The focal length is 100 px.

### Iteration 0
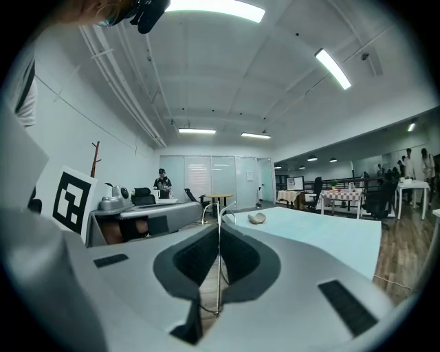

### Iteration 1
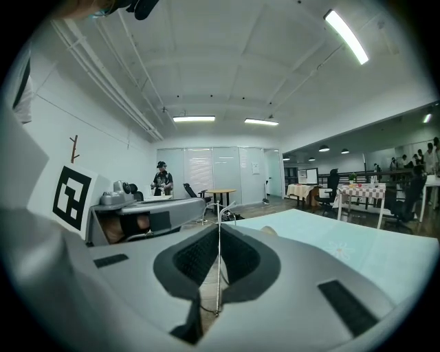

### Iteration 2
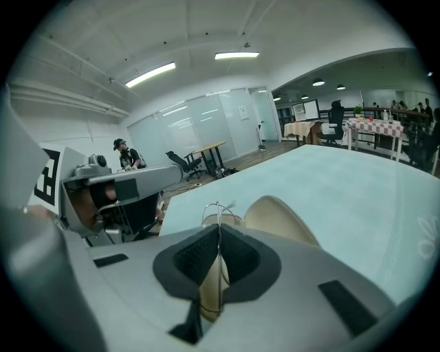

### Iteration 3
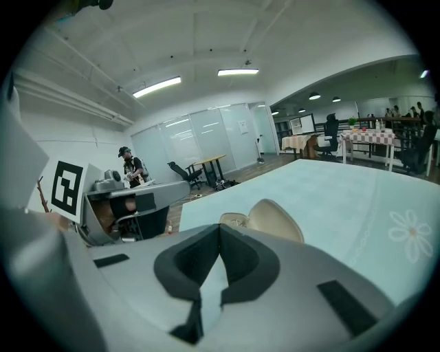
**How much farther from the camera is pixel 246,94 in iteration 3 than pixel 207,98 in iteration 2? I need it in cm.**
46 cm

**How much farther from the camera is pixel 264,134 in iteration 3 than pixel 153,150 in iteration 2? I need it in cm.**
124 cm

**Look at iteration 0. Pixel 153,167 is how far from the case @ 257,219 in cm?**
410 cm

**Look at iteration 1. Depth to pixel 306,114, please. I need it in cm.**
270 cm

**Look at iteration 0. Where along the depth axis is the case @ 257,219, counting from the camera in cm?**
86 cm

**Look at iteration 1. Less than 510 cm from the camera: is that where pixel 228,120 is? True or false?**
true

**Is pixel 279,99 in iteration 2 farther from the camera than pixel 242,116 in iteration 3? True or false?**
true

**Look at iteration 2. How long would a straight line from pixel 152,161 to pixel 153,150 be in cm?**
33 cm

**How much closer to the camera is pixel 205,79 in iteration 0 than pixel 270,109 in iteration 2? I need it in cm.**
132 cm

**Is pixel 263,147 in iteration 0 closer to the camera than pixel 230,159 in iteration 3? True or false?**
false

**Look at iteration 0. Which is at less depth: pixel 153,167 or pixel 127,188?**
pixel 127,188

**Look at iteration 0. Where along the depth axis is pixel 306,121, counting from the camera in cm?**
286 cm

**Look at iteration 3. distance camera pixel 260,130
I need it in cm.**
416 cm

